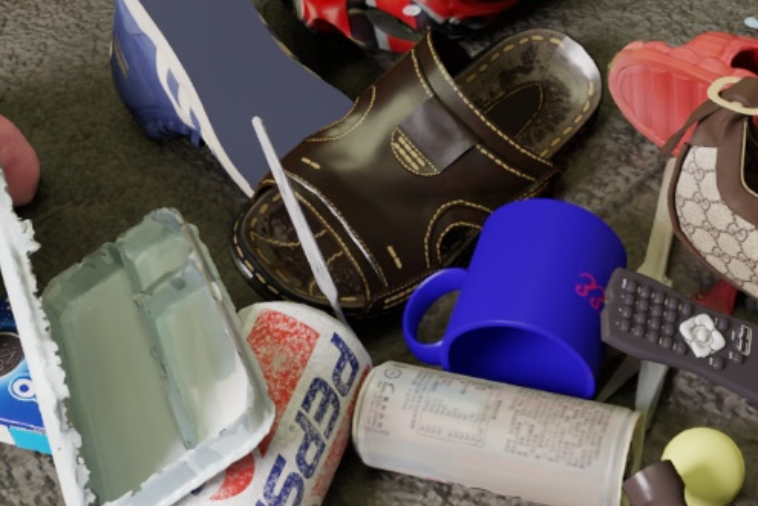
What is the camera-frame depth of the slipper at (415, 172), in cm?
77.9
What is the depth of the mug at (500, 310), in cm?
72.4
